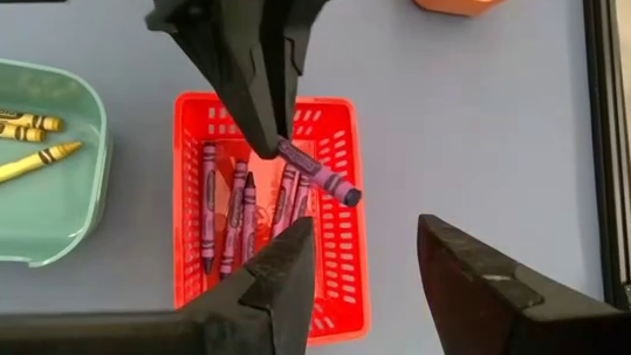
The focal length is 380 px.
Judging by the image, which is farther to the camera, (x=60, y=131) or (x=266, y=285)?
(x=60, y=131)

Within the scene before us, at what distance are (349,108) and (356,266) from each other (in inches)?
4.06

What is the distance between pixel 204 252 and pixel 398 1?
271 mm

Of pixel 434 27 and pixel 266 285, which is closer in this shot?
pixel 266 285

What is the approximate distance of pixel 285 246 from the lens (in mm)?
83

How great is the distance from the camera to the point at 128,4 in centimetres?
27.8

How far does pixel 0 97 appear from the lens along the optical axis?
0.236 metres

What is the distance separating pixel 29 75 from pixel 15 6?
8.9 centimetres

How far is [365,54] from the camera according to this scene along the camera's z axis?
32.6 centimetres

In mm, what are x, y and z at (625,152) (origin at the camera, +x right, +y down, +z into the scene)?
(316, -25, 375)

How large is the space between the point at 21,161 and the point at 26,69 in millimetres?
66

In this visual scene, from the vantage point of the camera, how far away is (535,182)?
0.357 meters

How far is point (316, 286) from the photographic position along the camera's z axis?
0.286m

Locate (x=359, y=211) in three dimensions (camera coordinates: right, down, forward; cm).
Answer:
(2.9, 2.2, 24.5)

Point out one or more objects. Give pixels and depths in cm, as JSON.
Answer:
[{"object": "crayon", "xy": [321, 175], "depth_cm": 15.9}]

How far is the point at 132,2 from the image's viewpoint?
0.279m

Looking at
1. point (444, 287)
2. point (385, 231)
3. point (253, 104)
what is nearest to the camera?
point (444, 287)

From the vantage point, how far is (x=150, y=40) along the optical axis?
279 millimetres
